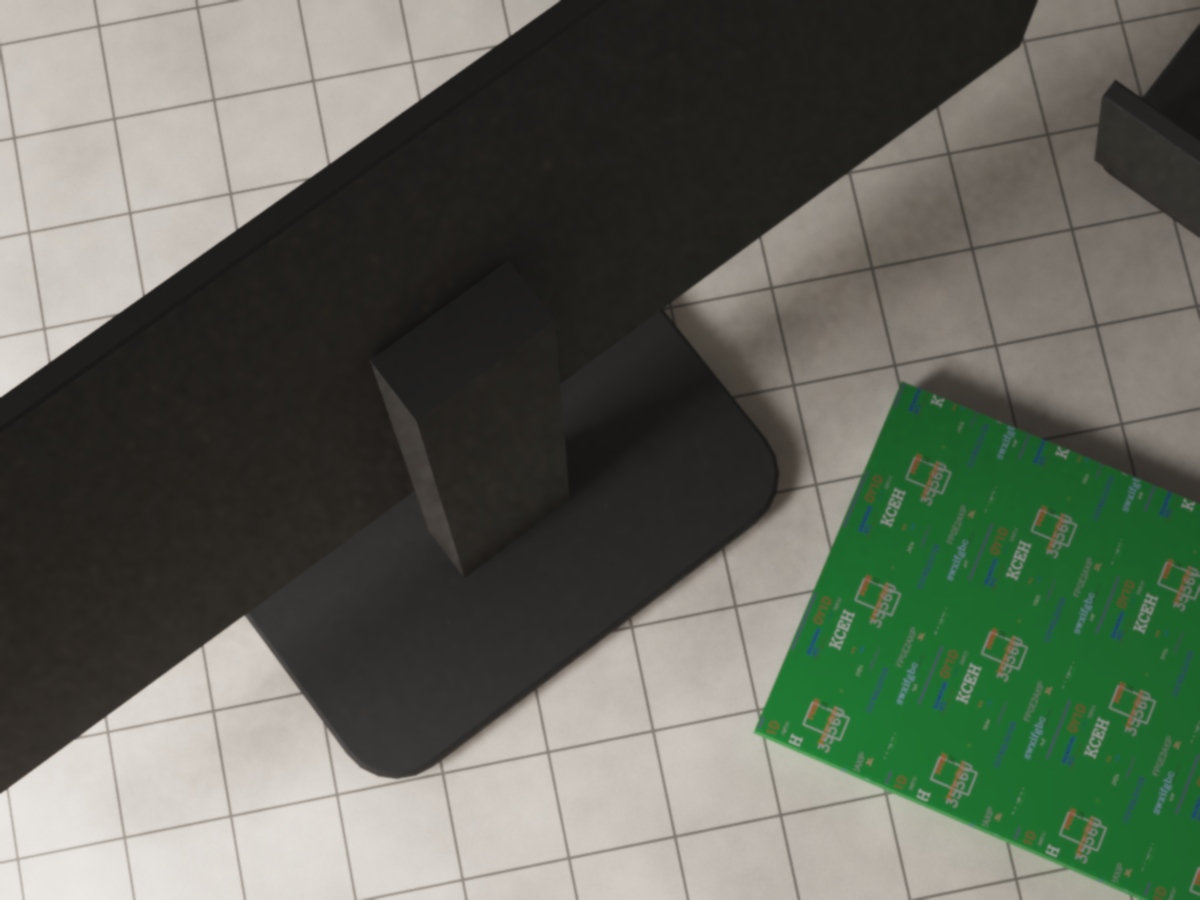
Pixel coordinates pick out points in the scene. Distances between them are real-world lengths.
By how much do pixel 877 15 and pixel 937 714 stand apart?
32.0cm

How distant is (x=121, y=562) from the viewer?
0.845m

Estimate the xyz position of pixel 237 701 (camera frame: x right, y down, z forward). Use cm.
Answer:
(-15.1, 10.5, 108.9)

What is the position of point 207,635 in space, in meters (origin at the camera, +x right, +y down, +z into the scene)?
(-0.151, 0.071, 1.002)

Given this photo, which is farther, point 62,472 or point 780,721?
point 780,721

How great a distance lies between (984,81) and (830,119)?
0.208 metres

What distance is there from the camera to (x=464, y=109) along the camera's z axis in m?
0.701

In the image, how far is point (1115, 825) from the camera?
3.488 feet

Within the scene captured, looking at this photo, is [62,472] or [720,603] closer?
[62,472]

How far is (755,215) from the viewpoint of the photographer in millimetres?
1012

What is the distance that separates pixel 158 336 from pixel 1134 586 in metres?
0.527

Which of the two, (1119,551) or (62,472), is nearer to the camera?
(62,472)

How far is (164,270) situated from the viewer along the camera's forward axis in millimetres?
1133

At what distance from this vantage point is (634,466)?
1.101m

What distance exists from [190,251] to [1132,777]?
458mm

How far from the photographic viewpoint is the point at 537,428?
3.107ft

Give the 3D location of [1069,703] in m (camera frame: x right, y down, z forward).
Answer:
(0.193, 0.104, 1.075)

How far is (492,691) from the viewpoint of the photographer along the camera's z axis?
42.48 inches

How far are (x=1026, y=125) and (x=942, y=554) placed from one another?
7.84 inches

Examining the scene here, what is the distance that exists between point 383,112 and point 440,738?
0.279 meters

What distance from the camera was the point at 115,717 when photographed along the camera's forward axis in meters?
1.087
